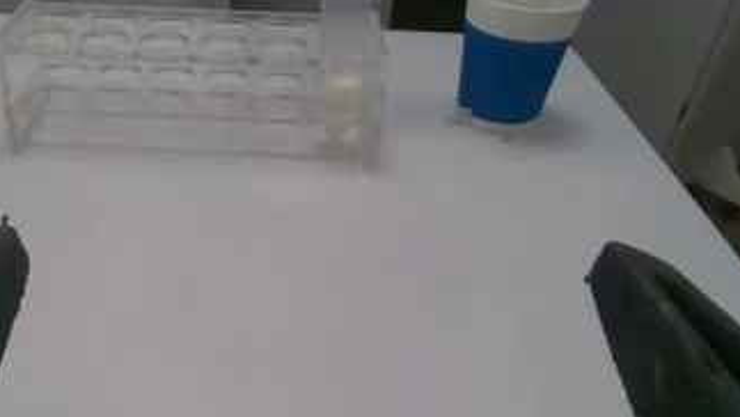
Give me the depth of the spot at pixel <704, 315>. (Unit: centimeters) 10.6 centimeters
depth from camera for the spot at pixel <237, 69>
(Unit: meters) 0.465 meters
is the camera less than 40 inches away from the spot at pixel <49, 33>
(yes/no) yes
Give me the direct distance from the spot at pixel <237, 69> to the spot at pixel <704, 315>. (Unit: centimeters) 39.4 centimeters
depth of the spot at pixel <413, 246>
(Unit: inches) 16.8 inches
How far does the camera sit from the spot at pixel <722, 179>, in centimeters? 188.5 centimeters
